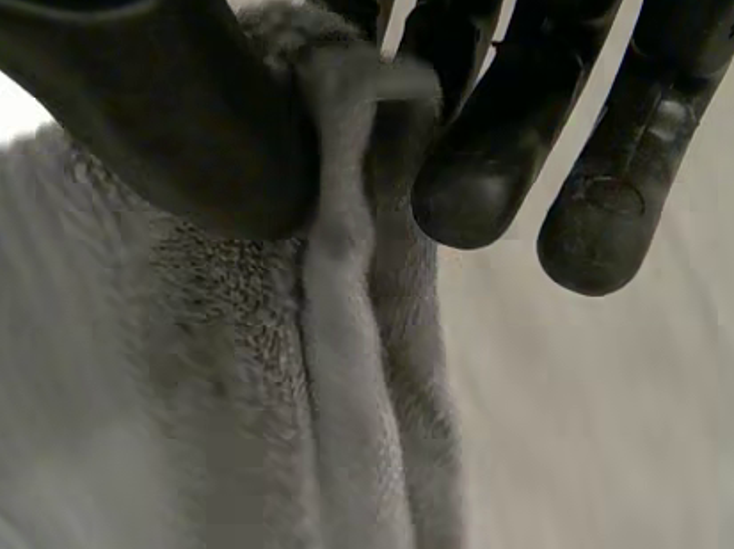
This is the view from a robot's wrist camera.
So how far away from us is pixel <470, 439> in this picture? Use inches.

23.5 inches.

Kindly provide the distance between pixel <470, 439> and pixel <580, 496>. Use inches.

4.0 inches.

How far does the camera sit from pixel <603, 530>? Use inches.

22.4 inches.

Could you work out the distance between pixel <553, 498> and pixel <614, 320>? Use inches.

6.2 inches.

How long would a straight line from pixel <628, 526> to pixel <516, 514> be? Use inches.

3.6 inches.

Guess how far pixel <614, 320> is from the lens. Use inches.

21.7 inches.

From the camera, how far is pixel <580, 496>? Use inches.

22.5 inches.

